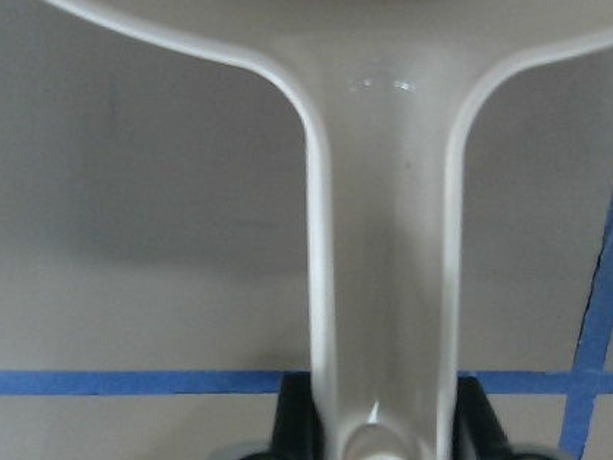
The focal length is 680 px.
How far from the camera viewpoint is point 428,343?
139 millimetres

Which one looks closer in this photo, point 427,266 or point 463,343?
point 427,266

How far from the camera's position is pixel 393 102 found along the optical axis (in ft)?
0.458

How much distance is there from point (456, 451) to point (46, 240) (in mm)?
136

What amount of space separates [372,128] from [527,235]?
88 mm

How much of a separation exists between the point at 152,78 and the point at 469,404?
4.77 inches

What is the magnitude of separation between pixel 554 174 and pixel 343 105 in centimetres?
8.9

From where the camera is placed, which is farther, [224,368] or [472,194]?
[224,368]

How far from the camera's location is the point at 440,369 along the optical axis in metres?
0.138

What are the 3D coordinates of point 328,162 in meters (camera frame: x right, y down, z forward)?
(0.004, -0.014, 0.138)

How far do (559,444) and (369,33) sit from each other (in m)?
0.167

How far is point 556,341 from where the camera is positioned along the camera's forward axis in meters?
0.219

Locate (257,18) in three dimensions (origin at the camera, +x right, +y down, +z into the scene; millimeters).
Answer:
(-10, -44, 145)

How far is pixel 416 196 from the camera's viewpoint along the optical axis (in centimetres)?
13.9

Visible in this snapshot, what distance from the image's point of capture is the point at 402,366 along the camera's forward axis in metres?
0.142

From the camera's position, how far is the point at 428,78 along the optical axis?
137 millimetres

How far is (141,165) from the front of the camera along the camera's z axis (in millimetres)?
199

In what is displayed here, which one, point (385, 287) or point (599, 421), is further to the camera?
point (599, 421)

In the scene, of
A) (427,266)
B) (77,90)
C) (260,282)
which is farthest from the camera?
(260,282)

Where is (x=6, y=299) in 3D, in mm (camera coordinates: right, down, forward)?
(-93, 21, 212)

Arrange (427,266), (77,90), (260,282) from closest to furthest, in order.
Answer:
(427,266) → (77,90) → (260,282)

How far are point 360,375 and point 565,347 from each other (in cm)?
10.7

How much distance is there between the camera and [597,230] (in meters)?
0.206
